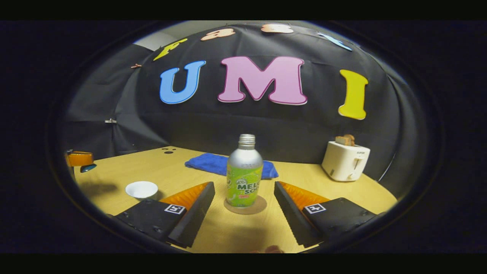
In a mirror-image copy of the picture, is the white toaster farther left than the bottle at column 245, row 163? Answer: yes
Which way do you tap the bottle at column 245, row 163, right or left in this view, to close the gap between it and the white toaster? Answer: right
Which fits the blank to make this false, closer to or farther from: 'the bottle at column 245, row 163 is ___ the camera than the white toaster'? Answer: farther from
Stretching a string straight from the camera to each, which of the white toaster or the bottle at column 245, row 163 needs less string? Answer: the bottle
